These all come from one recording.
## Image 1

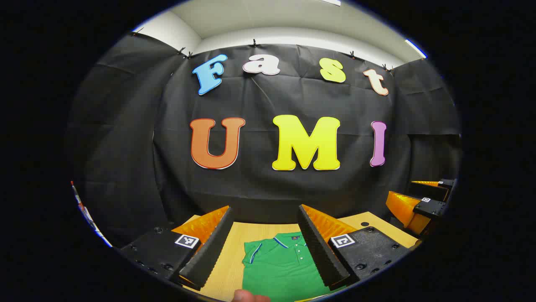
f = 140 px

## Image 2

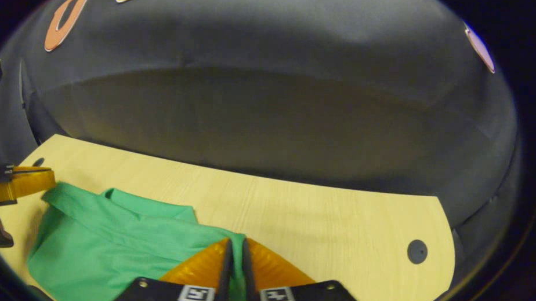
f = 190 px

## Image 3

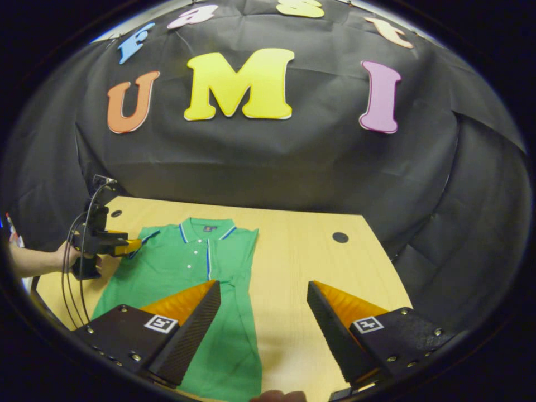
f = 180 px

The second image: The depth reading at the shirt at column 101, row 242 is 13.0 cm.
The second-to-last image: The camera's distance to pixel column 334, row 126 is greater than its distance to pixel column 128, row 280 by 12.0 cm.
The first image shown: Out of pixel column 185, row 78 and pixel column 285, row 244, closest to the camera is pixel column 285, row 244.
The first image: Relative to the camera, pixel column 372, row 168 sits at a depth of 57.8 cm.
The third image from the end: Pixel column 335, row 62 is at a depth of 62.4 cm.
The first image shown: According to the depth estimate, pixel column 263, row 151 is 61.0 cm from the camera.
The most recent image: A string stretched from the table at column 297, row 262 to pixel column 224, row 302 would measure 20.9 cm.
